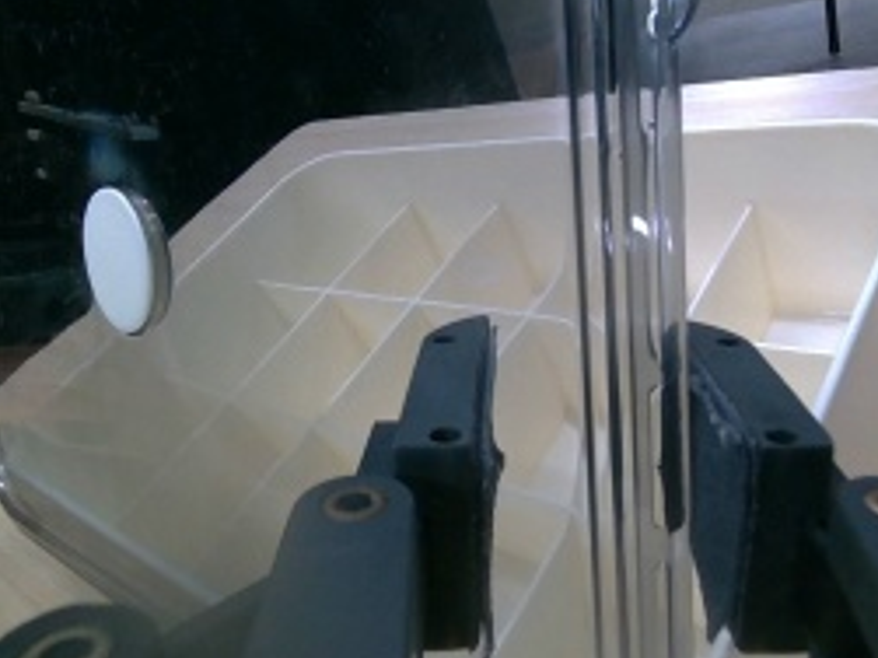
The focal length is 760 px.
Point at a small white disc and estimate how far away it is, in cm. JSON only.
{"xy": [124, 246], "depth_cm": 21.4}
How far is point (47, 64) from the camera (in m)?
0.217
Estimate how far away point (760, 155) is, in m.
0.243
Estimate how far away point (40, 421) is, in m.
0.268
